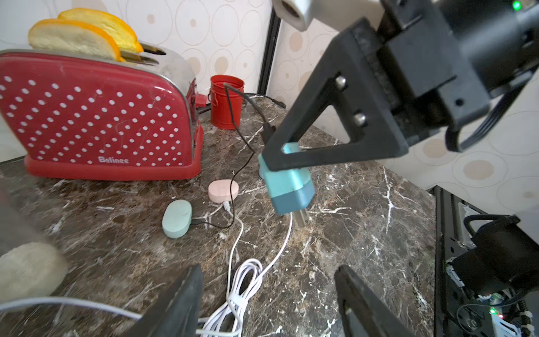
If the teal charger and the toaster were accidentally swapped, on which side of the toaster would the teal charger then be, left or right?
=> left
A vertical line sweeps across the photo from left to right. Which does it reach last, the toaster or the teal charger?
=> the teal charger
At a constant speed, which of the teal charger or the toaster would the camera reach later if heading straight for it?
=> the toaster
